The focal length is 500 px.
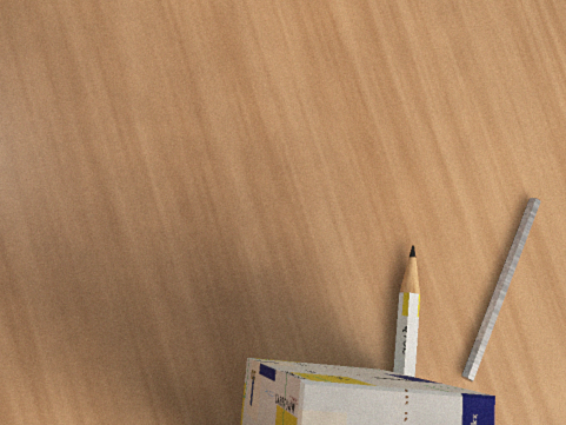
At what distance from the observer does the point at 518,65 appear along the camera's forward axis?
222 mm

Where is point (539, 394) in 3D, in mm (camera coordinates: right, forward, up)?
(98, 194, -70)

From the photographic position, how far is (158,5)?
0.184 meters

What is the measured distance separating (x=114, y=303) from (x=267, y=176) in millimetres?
69

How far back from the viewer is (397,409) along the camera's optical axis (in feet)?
0.374

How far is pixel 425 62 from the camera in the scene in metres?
0.210

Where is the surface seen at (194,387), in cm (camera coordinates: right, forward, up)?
(-2.9, 16.1, -5.8)

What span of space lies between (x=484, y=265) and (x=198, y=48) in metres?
0.136

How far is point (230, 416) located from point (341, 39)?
0.146 m

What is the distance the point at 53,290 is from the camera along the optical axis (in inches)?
6.12

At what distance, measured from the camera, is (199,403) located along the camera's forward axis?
16.0 centimetres

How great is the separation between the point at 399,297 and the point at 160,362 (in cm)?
8.7

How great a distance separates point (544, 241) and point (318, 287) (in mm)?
98

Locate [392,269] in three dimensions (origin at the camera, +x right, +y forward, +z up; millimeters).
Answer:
(40, 188, -21)

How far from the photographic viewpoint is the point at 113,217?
0.165m

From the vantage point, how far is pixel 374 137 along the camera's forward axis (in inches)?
7.76

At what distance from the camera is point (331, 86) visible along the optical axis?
0.644ft

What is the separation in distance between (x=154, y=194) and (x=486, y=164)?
0.132 metres
